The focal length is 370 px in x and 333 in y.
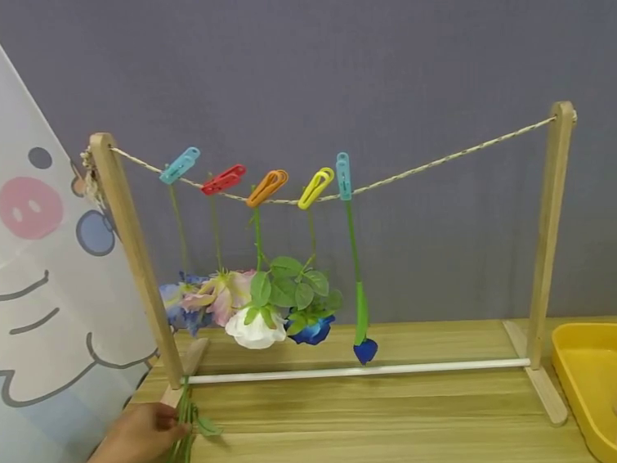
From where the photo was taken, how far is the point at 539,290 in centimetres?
45.2

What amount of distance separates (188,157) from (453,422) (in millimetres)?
520

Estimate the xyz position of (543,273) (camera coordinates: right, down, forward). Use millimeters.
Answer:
(303, 59, 432)

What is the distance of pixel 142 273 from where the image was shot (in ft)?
1.672

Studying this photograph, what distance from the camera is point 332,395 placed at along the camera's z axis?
0.574 m

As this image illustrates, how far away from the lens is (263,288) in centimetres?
47.0

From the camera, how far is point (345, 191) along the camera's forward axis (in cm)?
41.5

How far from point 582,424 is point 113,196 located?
67.9cm

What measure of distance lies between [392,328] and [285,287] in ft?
0.933

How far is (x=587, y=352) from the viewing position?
0.499 meters

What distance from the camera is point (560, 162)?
13.99 inches

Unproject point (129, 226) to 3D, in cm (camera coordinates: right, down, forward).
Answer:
(-20.7, -0.6, 47.9)

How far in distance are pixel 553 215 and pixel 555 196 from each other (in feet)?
0.087

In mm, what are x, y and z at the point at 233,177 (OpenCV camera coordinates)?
(-78, -64, 420)

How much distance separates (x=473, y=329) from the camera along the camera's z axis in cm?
64.5

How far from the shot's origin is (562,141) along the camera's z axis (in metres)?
0.343

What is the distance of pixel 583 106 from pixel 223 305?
56.0cm

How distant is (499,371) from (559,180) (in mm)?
366
